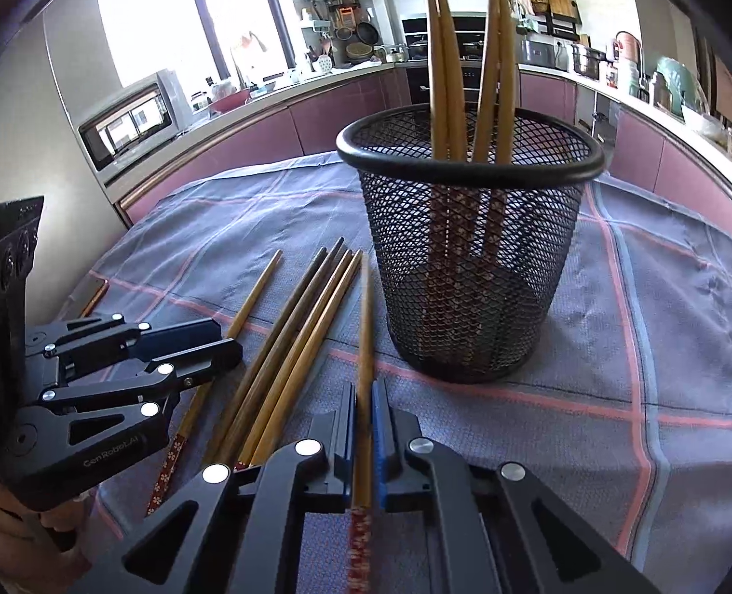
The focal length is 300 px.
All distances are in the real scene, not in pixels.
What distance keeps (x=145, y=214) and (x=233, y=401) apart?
655mm

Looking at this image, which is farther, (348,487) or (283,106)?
(283,106)

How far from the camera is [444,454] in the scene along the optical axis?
0.234 ft

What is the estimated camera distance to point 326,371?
140mm

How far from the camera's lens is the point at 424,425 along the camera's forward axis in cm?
11.2

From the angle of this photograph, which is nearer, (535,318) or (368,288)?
(535,318)

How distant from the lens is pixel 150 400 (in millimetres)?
91

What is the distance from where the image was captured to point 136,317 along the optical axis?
0.202 m

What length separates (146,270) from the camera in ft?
0.836

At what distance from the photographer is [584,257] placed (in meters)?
0.155

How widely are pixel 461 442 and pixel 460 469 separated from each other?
0.043 meters

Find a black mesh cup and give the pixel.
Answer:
[470, 255]

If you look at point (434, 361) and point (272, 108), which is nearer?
point (434, 361)

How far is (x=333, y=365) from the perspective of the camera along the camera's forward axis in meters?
0.141

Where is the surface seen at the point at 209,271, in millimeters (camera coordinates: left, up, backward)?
(130, 23, -222)

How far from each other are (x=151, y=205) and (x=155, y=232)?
35.9cm

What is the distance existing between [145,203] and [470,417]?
2.470ft

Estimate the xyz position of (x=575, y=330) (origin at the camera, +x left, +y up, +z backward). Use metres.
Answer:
(-0.109, -0.015, -0.125)
